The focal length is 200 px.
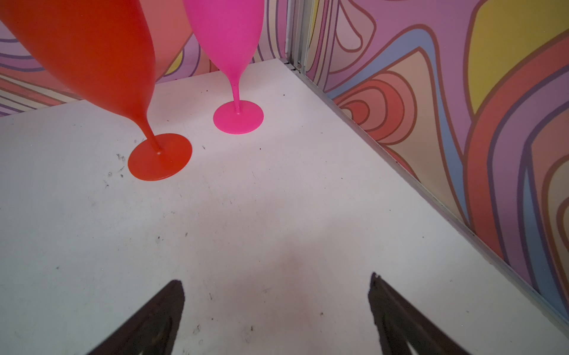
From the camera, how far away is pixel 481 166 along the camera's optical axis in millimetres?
220

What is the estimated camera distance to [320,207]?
0.212 m

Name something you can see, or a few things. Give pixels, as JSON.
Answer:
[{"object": "red glass", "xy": [160, 157]}]

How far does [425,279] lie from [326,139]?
17.7 centimetres

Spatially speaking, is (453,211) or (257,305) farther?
(453,211)

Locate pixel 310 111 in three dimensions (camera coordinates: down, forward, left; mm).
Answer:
(-97, 312, -59)

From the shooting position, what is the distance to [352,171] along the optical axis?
242 millimetres

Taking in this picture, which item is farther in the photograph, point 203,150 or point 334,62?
point 334,62

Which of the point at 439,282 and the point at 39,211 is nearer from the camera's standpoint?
the point at 439,282

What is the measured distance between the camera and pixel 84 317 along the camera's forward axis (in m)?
0.153

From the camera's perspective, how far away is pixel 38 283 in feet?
0.543

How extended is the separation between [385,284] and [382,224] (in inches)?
5.37

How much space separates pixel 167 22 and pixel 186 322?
0.405 meters

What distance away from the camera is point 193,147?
26.1 centimetres

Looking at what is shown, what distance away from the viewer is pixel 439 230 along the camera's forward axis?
0.199 m

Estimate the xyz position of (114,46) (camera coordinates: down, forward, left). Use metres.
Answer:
(-0.084, 0.135, 0.108)

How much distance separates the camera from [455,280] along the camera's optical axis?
0.173m

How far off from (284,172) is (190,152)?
0.406 feet
